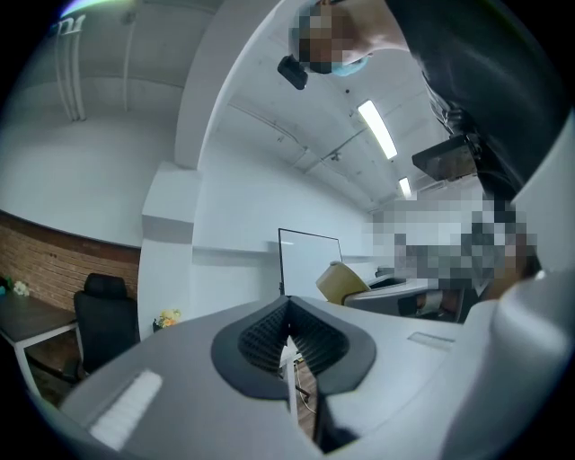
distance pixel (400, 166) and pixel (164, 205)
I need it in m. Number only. 3.628
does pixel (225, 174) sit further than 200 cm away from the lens no
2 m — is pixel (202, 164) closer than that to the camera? yes
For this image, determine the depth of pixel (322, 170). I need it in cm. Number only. 240.8
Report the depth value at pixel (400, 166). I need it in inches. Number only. 84.4
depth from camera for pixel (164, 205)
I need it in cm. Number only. 78.3
